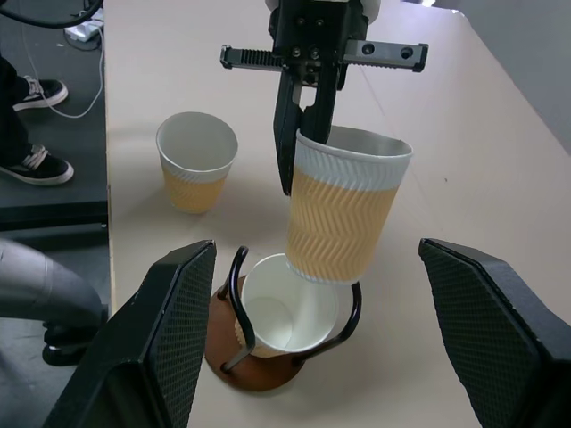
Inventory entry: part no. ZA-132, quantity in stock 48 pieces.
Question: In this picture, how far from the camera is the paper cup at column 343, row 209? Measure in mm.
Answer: 197 mm

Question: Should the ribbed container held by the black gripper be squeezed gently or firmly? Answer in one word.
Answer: Gently

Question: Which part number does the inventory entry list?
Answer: ZA-132

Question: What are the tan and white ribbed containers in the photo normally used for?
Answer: They are normally used for holding drinks.

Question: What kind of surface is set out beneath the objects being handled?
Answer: They are on a smooth, pale tabletop.

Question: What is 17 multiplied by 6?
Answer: 102

